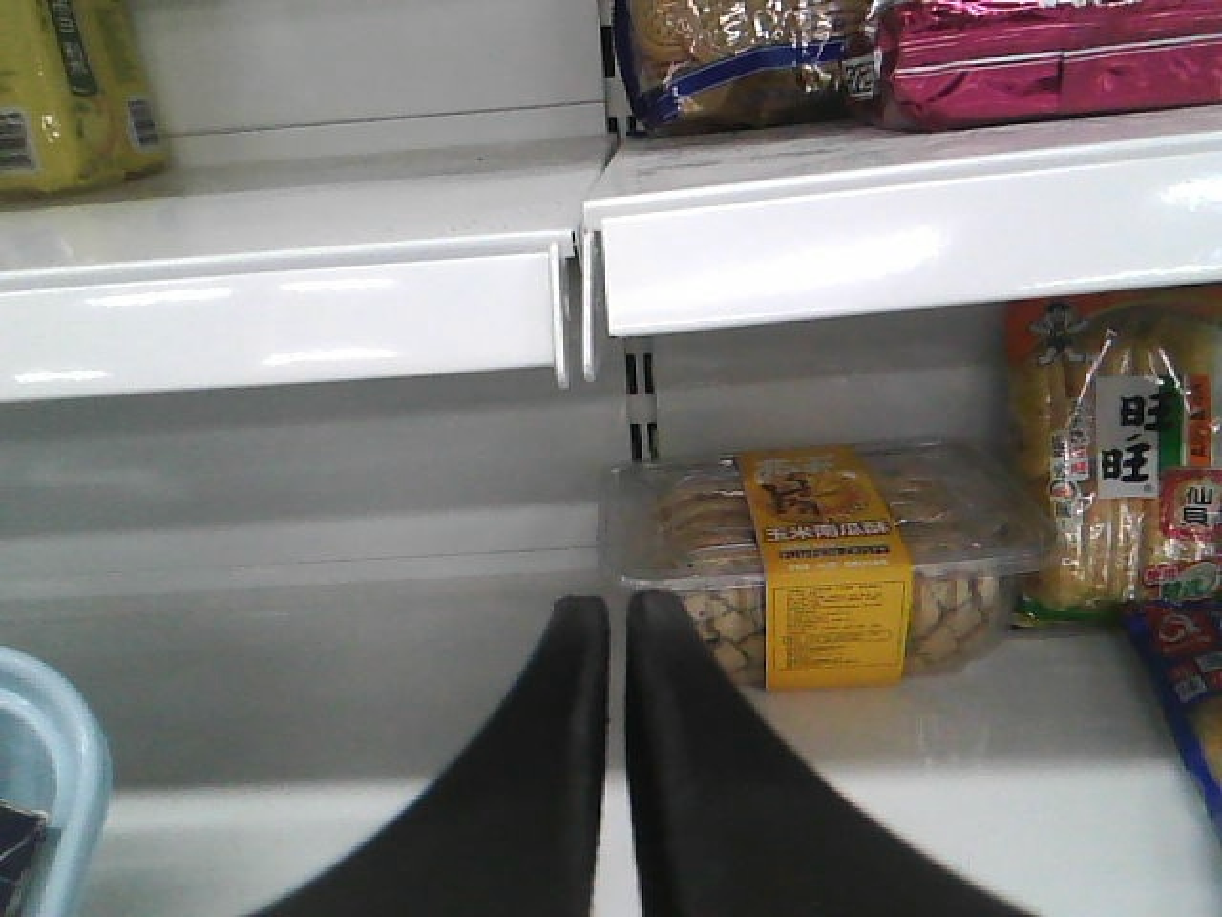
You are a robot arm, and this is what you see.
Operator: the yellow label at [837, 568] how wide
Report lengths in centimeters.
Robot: 7.2
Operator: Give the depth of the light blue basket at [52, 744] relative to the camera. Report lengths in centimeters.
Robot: 30.6
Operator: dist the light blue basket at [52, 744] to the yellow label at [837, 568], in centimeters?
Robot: 33.9
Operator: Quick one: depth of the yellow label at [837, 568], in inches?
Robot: 18.6
